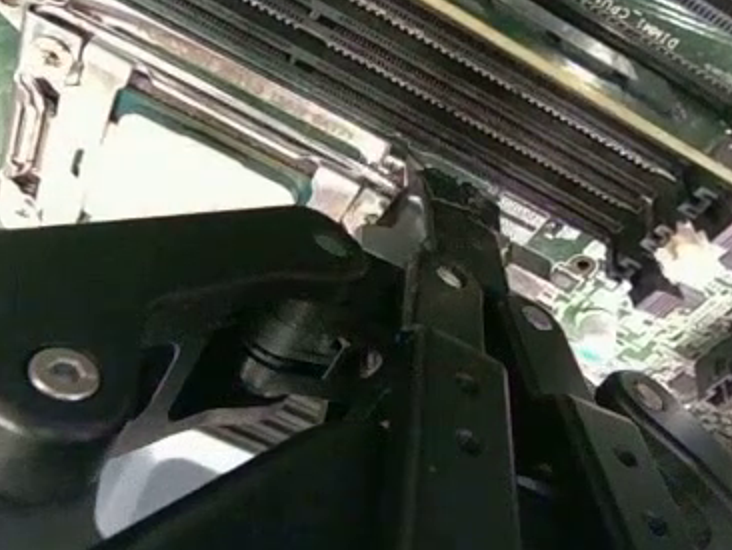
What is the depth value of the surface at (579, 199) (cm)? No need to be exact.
15 centimeters

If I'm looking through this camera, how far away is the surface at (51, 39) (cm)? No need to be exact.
15 centimeters

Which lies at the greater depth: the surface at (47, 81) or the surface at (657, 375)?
the surface at (657, 375)

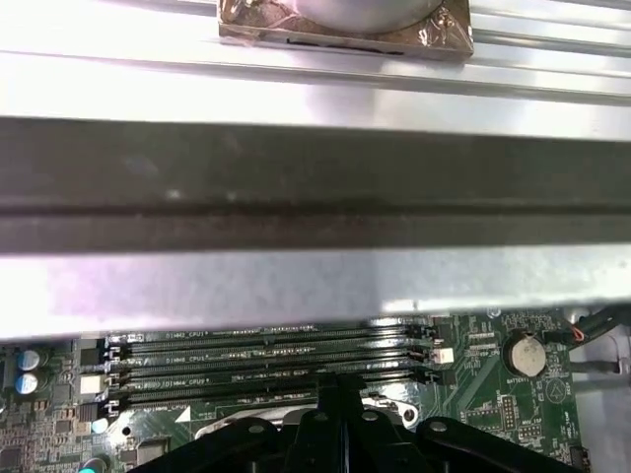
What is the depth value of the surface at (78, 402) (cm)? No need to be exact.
15 centimeters

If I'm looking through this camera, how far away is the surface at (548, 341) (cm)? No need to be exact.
21 centimeters

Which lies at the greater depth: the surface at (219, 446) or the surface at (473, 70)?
the surface at (473, 70)

